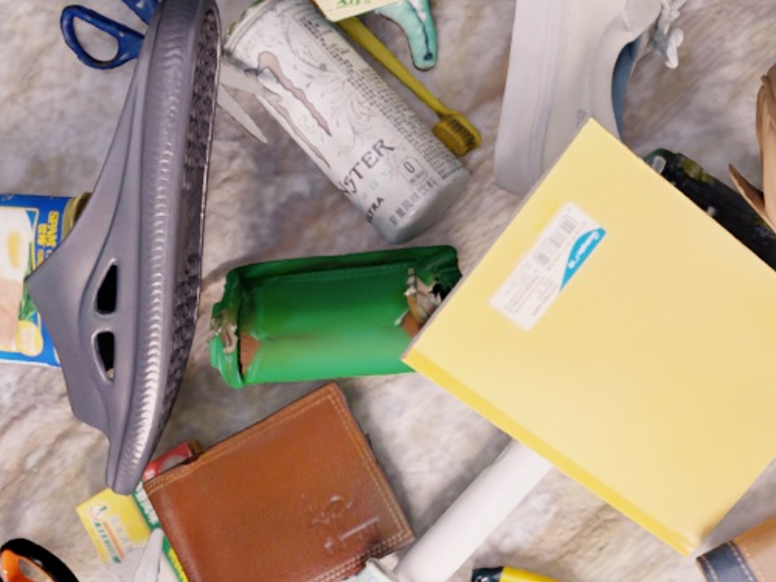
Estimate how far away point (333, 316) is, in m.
0.704
